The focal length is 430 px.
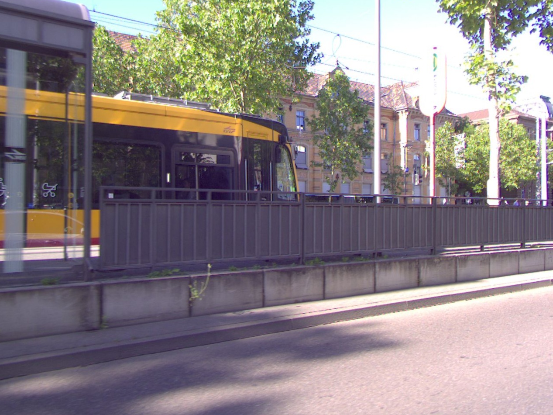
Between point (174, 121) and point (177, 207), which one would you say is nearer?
point (177, 207)

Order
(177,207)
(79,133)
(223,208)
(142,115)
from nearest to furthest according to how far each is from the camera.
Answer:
(79,133)
(177,207)
(223,208)
(142,115)

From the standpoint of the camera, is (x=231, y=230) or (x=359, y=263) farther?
(x=359, y=263)

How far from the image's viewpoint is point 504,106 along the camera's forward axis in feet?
34.3

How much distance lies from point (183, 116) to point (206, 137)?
650 millimetres

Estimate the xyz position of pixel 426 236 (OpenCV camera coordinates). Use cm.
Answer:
(252, 46, 758)

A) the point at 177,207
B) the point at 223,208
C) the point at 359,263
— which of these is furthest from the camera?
the point at 359,263

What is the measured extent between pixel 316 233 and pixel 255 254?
3.20 feet

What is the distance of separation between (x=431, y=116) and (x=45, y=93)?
6934 millimetres

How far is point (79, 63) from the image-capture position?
423 centimetres

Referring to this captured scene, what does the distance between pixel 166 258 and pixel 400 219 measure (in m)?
3.97

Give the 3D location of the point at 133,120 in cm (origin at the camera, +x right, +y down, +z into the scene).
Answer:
(-281, -163, 819)

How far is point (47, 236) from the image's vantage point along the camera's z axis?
682 centimetres

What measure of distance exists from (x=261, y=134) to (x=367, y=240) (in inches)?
173

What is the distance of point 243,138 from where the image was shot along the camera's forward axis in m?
11.4

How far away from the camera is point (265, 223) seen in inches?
222

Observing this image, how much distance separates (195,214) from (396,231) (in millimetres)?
3589

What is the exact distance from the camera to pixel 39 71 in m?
5.61

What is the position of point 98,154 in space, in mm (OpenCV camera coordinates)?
(-4316, -1232, 10019)

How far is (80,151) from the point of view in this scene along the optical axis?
4.29m

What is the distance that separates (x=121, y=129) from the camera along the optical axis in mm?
8112

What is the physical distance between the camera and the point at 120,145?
410 inches

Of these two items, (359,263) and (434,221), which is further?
(434,221)
